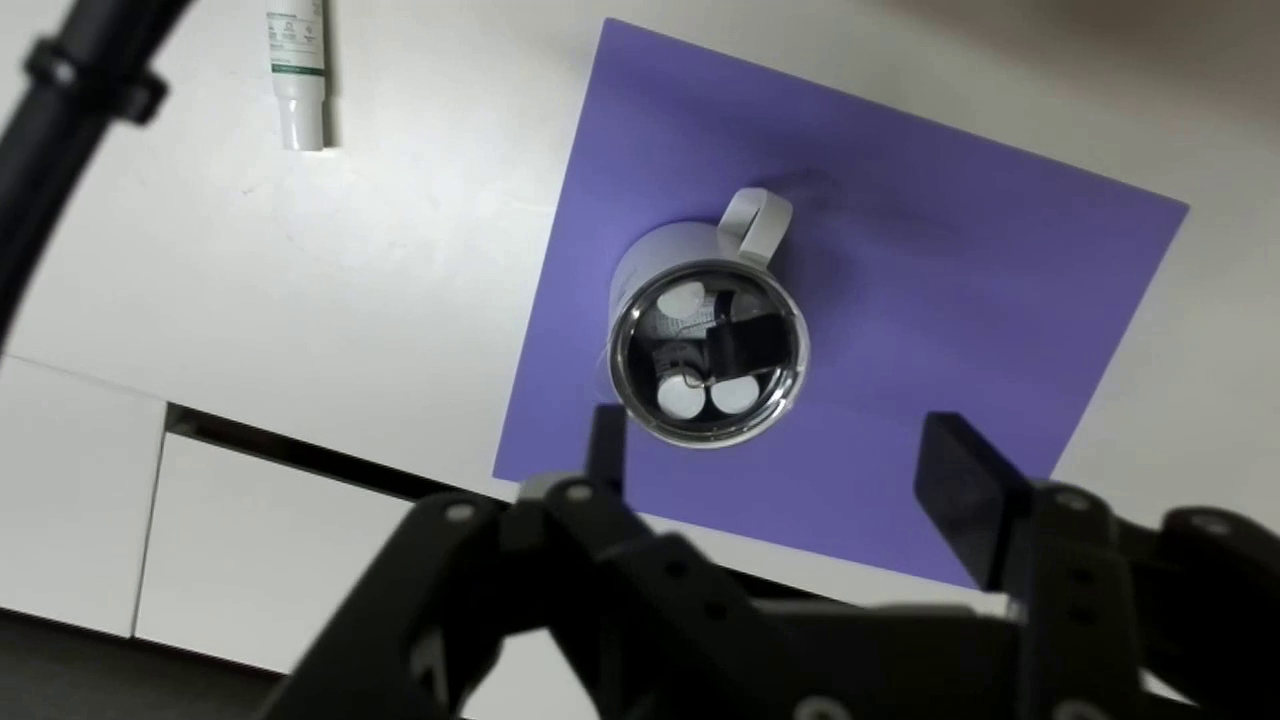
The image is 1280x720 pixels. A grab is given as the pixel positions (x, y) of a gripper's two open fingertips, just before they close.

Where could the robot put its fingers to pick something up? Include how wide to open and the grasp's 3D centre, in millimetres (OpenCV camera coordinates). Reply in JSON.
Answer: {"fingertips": [[598, 311], [797, 288]], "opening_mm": 90, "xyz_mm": [24, -29, 329]}

